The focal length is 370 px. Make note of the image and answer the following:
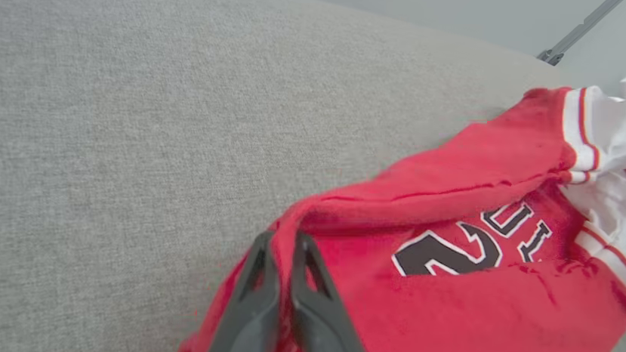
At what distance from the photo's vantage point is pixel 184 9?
0.26 metres

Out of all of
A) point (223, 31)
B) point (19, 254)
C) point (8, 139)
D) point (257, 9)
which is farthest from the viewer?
point (257, 9)

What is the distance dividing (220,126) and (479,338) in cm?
17.1

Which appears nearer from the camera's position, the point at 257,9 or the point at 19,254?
the point at 19,254

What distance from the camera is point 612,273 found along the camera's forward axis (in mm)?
254

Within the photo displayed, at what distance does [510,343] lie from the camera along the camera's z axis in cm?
19.3

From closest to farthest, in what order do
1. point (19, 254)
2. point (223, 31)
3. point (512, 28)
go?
point (19, 254) → point (223, 31) → point (512, 28)

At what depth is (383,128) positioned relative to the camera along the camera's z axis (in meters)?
0.27

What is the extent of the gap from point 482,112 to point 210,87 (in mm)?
251

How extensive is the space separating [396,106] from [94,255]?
227 millimetres

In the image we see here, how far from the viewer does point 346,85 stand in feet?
0.91

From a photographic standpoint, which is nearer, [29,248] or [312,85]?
[29,248]

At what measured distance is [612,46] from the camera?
47.31 inches

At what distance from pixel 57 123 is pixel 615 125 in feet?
1.09

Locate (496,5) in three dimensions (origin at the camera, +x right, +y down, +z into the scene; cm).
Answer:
(41.8, -39.0, 88.1)

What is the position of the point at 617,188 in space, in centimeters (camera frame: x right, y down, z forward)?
(21.3, 0.9, 26.7)

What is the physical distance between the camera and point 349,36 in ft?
1.10

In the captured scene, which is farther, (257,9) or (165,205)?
(257,9)

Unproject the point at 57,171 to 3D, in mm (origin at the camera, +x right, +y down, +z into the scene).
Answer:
(-107, -2, 150)

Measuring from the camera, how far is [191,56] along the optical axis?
227mm

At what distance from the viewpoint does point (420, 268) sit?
19.8 cm

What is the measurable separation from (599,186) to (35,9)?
380mm

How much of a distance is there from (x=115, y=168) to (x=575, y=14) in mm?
1226
